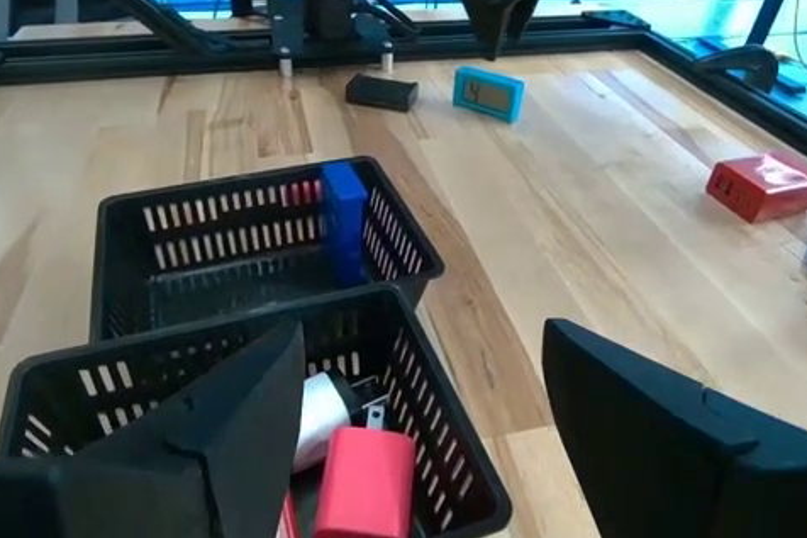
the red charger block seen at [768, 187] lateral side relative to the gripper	right
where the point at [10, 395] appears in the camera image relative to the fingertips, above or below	below
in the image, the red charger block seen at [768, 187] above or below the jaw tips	above
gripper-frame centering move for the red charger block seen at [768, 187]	9.8 in to the right, 1.4 in down
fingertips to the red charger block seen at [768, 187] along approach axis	10.3 in
